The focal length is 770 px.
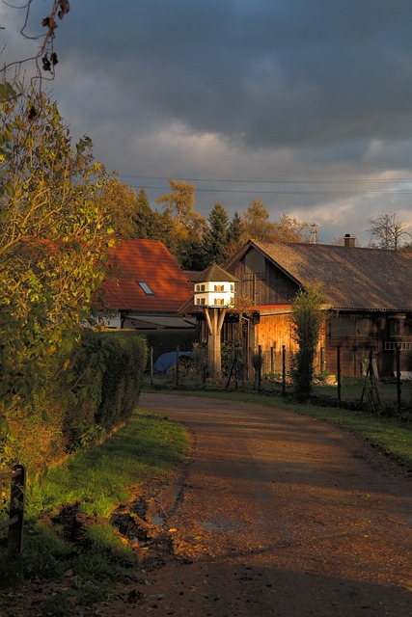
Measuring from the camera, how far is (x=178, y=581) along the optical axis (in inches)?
252

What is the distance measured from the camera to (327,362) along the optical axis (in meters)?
37.6

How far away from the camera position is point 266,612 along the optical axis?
562 centimetres

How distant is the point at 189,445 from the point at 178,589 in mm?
8599

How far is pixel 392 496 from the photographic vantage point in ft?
32.9

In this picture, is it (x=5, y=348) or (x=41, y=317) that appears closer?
(x=5, y=348)

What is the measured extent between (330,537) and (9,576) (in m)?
3.28

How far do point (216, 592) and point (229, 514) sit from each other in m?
2.82

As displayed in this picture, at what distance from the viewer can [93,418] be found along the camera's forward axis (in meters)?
12.9

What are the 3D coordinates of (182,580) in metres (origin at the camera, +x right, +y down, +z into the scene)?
(-0.19, 2.26, 6.42)

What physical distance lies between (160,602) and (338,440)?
410 inches

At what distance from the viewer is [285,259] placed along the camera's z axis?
4097 centimetres

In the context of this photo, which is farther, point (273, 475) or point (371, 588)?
point (273, 475)

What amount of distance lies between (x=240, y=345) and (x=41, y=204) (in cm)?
2987

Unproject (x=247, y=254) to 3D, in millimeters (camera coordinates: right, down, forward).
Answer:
(2354, -3094, 43875)

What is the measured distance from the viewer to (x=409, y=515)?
8.88 metres

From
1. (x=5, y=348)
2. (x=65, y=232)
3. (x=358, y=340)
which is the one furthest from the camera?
(x=358, y=340)

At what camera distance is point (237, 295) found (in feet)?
142

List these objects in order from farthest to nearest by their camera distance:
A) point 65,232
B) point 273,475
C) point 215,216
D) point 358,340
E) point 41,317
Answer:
1. point 215,216
2. point 358,340
3. point 273,475
4. point 65,232
5. point 41,317

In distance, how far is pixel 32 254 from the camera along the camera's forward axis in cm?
815

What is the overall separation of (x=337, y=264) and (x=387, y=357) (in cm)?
611

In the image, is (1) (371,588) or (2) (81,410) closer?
(1) (371,588)

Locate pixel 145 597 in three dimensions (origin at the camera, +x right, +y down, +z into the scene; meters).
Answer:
(-0.47, 2.24, 6.00)
